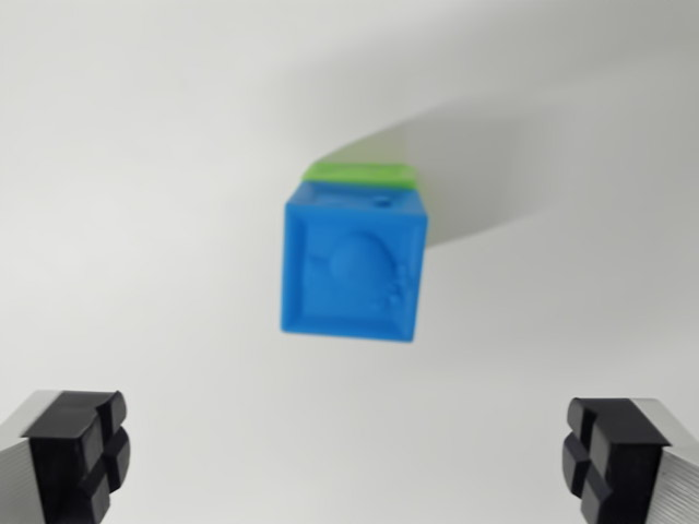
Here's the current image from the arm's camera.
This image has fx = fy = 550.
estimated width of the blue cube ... 5.3 centimeters
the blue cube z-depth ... 21.2 centimeters
